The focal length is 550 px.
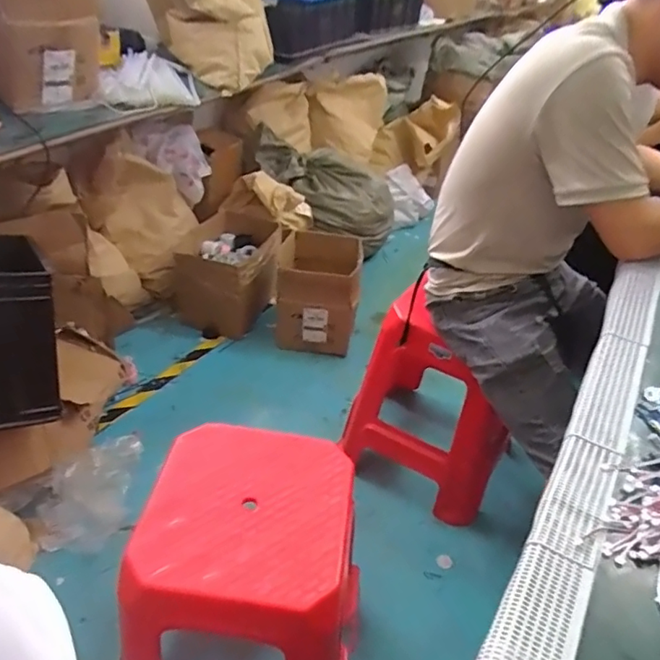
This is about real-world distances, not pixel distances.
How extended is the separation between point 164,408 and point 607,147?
4.150 ft

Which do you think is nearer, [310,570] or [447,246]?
[310,570]

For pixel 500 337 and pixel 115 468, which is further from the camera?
pixel 115 468

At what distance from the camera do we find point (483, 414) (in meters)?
1.22

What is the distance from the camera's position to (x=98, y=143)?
4.716 ft

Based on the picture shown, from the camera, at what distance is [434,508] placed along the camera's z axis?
1.36 metres

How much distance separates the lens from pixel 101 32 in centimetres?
129.9

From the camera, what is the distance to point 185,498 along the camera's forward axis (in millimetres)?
776

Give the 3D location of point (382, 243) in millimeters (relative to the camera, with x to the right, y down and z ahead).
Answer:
(228, -371, 2376)

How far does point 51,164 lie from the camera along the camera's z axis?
1421 mm

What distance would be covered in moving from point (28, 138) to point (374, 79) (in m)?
1.48

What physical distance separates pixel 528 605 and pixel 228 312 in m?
1.51

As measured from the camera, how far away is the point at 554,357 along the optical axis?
1.04m

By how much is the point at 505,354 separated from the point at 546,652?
0.66 m

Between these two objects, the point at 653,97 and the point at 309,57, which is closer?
the point at 653,97

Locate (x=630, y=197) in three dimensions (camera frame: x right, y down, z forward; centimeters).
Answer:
(47.3, -20.8, 86.9)

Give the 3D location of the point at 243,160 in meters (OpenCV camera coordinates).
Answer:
(-0.338, -0.660, 2.173)

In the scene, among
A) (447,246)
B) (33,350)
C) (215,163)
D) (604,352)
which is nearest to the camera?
(604,352)

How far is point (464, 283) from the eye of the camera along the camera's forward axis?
107.2 cm

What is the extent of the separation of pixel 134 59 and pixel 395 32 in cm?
138.7

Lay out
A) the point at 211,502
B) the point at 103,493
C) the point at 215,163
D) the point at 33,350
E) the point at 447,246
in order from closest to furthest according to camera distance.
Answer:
the point at 211,502 → the point at 33,350 → the point at 447,246 → the point at 103,493 → the point at 215,163

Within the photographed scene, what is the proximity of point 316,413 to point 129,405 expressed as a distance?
0.54 meters

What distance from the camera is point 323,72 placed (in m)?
2.11
